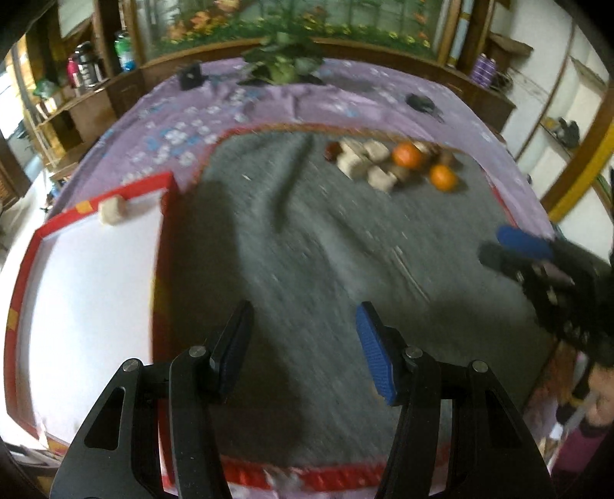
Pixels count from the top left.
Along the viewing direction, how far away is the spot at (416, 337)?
15.5 cm
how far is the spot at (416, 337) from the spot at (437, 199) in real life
16.1 cm
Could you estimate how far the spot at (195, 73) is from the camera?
37.9 cm
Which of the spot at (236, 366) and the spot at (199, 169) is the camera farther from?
The spot at (199, 169)
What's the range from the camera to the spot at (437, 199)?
23.4 cm
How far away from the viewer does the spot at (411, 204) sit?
22.6 cm
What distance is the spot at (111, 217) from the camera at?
18.4 cm
